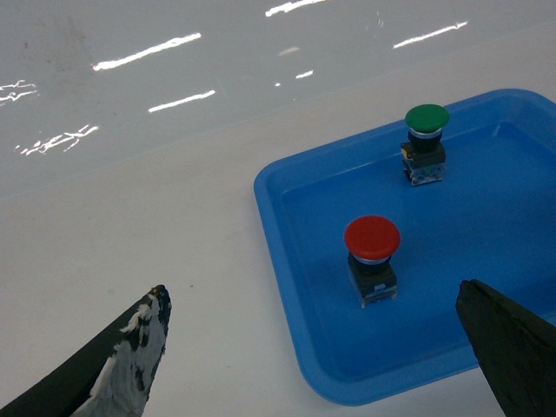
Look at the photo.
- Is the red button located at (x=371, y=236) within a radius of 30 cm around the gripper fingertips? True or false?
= True.
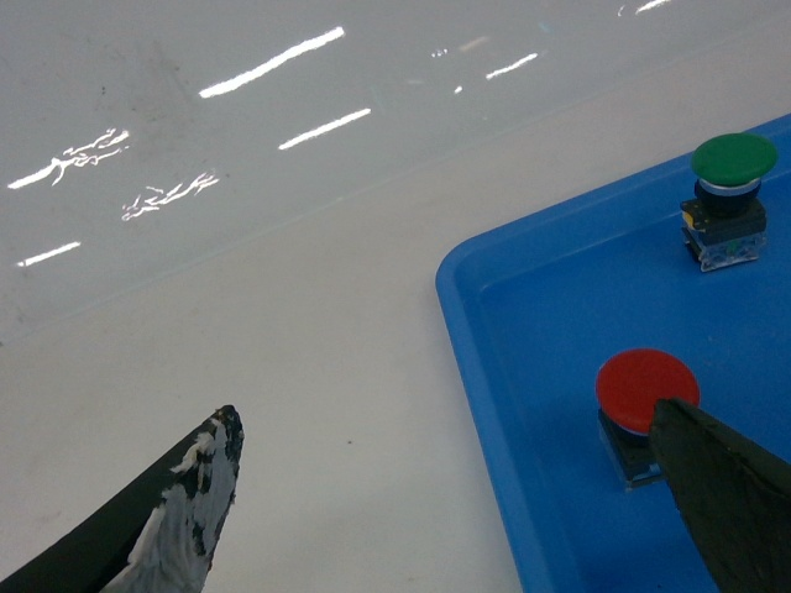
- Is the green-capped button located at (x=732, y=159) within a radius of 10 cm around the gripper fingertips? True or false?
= False.
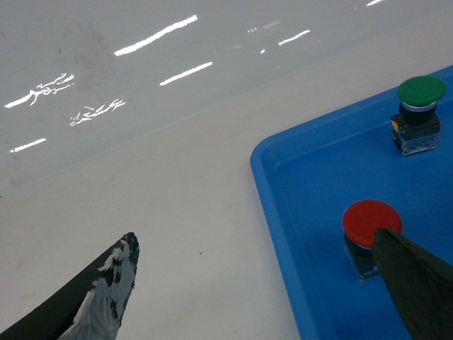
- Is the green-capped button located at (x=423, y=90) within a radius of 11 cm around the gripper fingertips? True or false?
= False.
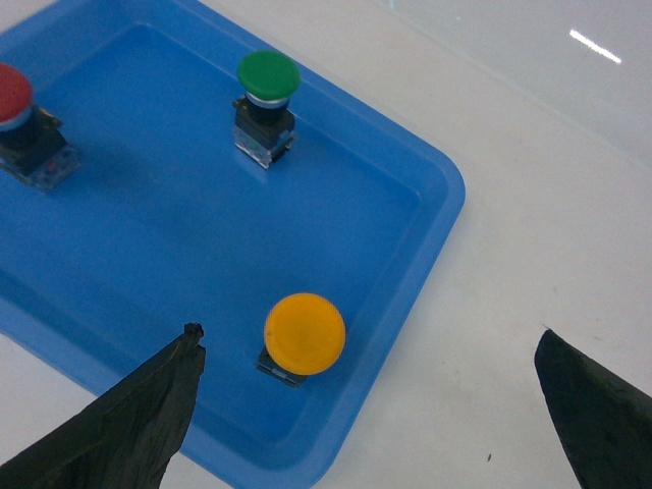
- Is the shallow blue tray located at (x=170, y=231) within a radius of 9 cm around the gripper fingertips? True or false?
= False.
